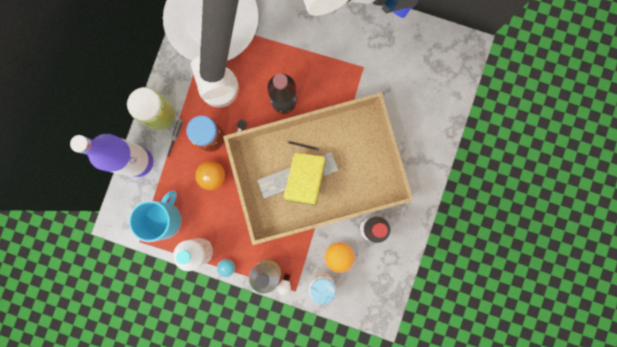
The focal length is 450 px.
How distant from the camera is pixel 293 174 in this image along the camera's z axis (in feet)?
3.456

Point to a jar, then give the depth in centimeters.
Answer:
(205, 133), 101.7 centimeters

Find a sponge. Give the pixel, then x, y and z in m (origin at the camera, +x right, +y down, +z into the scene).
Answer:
(305, 179), at (-0.008, 0.013, 1.044)

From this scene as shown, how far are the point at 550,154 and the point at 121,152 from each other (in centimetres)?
187.1

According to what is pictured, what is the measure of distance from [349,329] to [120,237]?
1230mm

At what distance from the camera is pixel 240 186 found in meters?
1.040

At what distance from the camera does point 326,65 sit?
114.3 centimetres

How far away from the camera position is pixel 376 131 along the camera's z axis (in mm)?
1127

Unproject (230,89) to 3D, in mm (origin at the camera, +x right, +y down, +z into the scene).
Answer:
(-179, -193, 1040)

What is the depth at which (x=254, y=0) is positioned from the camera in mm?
1132

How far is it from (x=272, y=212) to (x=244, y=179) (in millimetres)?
107

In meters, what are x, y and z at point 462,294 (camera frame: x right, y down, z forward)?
(0.680, 0.538, 2.020)

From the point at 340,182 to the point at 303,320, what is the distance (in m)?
1.094

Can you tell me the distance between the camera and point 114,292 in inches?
78.94

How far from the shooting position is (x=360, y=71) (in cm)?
114.3

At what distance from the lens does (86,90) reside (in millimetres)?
1252

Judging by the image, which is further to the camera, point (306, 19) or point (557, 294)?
point (557, 294)

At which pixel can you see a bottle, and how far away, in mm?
(115,155), 913 mm

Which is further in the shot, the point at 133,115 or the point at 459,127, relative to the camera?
the point at 459,127

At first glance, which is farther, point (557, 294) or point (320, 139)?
point (557, 294)
